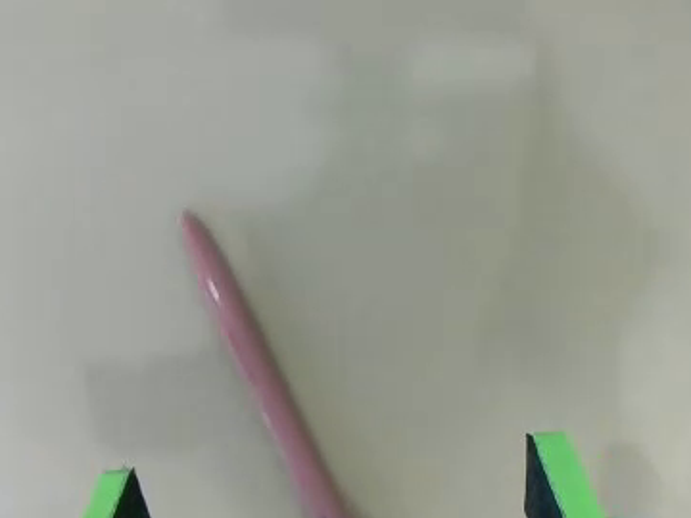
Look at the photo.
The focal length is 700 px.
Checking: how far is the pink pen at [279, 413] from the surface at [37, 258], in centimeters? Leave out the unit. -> 8.6
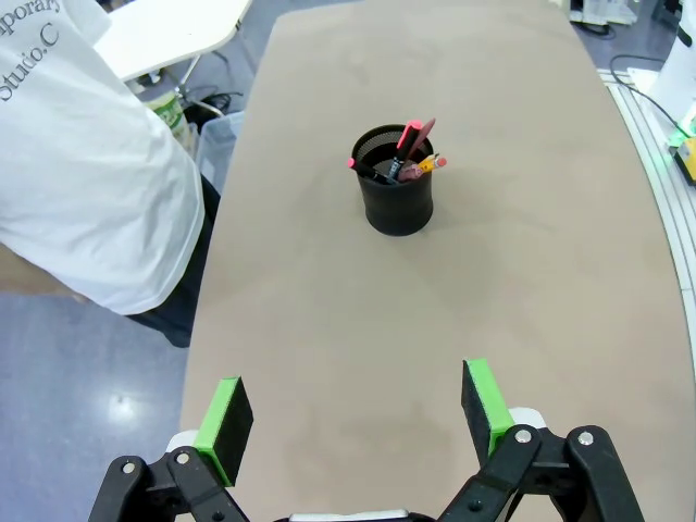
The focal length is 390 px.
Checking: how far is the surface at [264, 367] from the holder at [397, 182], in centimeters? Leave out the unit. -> 24.9
